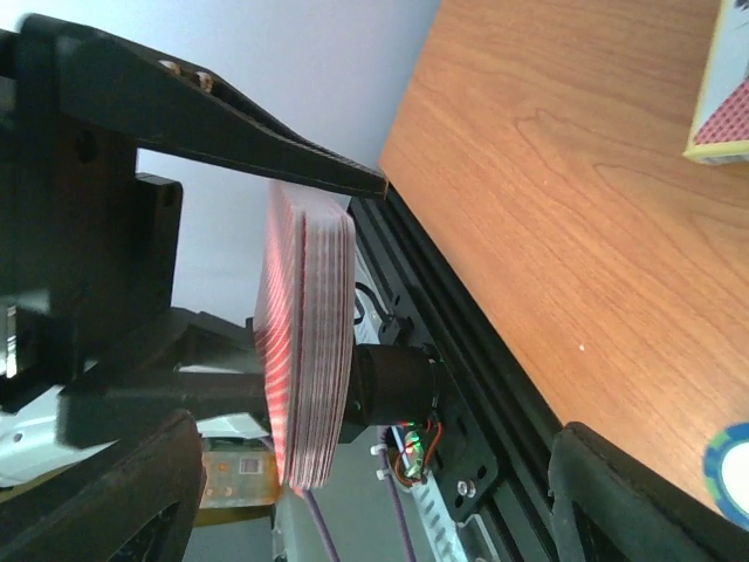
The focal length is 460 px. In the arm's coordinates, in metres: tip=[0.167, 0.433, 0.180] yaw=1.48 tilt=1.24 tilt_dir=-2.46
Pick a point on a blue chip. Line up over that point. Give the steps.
Blue chip: at (727, 456)
Spot straight below the gripper: right of the picture
Error right in the picture ≈ -0.013 m
Error up in the picture ≈ -0.006 m
Picture right, in the arm's axes = (cos(yaw), sin(yaw)) = (cos(1.48), sin(1.48)) = (0.091, 0.996)
Picture up, in the arm's axes = (-sin(yaw), cos(yaw)) = (-0.996, 0.091)
Move = error right × picture right + error up × picture up = -0.013 × (0.091, 0.996) + (-0.006) × (-0.996, 0.091) = (0.005, -0.013) m
New position = tip + move = (0.167, 0.433) + (0.005, -0.013) = (0.172, 0.420) m
Length of the move = √(0.005² + (-0.013)²) = 0.014 m
Already lined up (within 0.02 m)? 0.014 < 0.02, so yes
